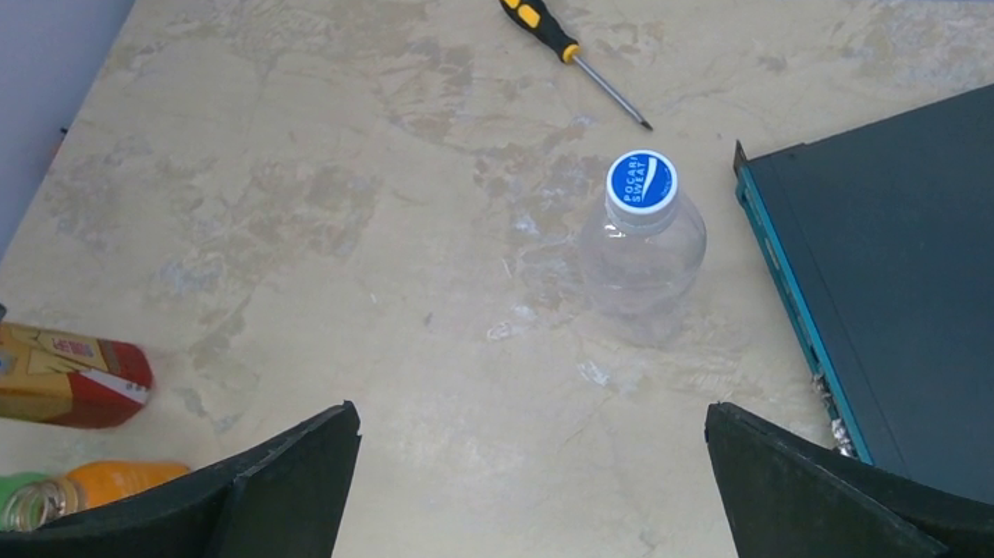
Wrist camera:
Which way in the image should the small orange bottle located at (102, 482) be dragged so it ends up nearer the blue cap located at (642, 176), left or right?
right

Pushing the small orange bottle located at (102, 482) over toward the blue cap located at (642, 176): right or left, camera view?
right

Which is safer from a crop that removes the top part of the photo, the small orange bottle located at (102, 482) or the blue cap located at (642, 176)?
the small orange bottle

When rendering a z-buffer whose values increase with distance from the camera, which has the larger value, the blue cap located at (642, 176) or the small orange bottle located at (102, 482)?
the small orange bottle

